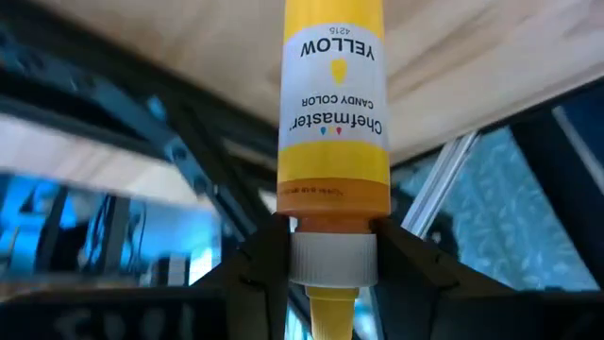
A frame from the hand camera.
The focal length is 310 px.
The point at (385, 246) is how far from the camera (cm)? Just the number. 8.8
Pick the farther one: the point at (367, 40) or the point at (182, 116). point at (182, 116)
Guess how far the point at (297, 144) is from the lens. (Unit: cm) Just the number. 9.2
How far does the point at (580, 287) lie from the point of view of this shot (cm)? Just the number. 137.1
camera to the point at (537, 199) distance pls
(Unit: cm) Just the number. 158.4
